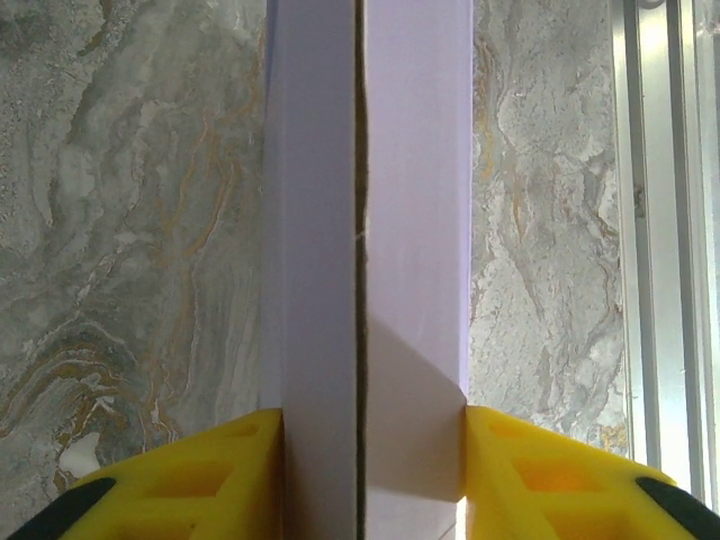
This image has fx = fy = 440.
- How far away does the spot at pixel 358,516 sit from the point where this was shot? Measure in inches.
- 3.0 in
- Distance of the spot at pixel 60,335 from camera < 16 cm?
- no
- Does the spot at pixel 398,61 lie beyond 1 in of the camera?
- yes
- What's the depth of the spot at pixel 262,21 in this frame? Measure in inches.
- 8.6 in
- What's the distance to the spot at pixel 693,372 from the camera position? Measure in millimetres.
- 267 mm
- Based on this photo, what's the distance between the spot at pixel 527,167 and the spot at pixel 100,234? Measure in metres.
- 0.223 m
